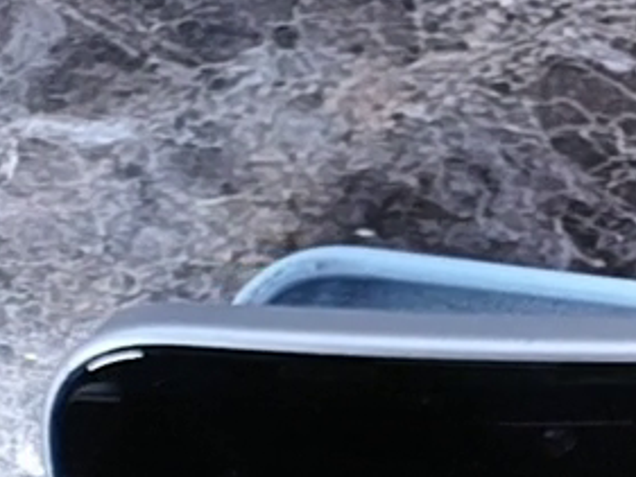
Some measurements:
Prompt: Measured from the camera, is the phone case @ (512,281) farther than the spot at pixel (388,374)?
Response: Yes.

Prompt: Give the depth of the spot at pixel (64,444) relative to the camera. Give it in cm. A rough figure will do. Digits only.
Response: 8

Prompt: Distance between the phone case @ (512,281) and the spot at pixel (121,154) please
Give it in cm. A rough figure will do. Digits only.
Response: 5

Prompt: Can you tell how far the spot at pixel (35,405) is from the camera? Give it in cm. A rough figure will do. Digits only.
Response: 10

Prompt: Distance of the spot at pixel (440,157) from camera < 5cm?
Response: No.

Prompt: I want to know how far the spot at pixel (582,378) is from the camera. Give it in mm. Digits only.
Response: 71

